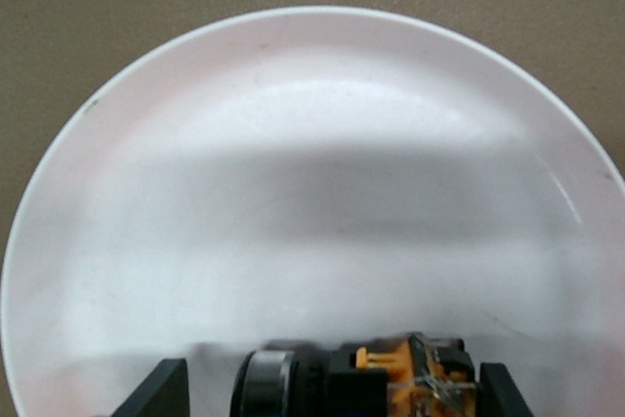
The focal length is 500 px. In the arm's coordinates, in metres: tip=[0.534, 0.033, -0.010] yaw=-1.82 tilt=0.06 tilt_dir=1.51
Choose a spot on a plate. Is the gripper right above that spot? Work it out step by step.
Plate: at (329, 176)
Spot straight below the gripper: (338, 375)
Error right in the image ≈ 0.000 m
Error up in the image ≈ 0.066 m
Image right, in the arm's axes = (cos(yaw), sin(yaw)) = (cos(-1.82), sin(-1.82)) = (-0.247, -0.969)
Image up, in the arm's axes = (-sin(yaw), cos(yaw)) = (0.969, -0.247)
Move = error right × image right + error up × image up = 0.000 × (-0.247, -0.969) + 0.066 × (0.969, -0.247) = (0.064, -0.016) m
Target = tip + move = (0.534, 0.033) + (0.064, -0.016) = (0.598, 0.017) m
Distance to move = √(0.064² + (-0.016)²) = 0.066 m
Lined up (within 0.02 m)? 0.066 ≥ 0.02, so no
